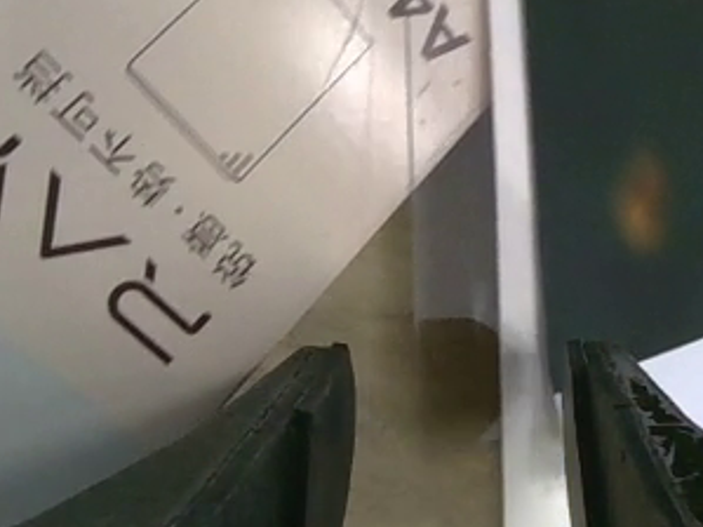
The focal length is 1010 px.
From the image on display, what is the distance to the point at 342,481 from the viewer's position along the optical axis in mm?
144

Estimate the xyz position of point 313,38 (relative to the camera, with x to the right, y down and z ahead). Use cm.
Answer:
(-0.5, -3.0, 13.7)

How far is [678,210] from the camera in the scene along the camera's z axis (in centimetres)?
17.5

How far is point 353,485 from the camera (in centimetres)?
18.0

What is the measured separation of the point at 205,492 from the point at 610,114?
0.10 meters

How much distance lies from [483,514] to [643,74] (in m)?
0.09

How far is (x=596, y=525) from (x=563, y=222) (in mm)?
54

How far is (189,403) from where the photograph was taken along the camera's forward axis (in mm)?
139

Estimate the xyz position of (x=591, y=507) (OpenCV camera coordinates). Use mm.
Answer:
(30, 30, 123)

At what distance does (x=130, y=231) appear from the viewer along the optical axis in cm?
13.1

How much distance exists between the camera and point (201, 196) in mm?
134

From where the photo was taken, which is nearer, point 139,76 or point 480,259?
point 139,76

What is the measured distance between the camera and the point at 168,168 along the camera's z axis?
13.2 centimetres

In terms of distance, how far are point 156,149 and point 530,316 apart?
0.06 metres

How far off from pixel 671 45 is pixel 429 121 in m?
0.05

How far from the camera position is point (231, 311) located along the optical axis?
0.14 meters

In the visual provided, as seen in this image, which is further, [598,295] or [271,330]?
[598,295]

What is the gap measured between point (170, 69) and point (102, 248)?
0.077 feet

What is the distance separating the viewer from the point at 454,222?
15.8 cm

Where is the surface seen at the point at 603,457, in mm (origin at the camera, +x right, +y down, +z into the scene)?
(28, 22, 111)
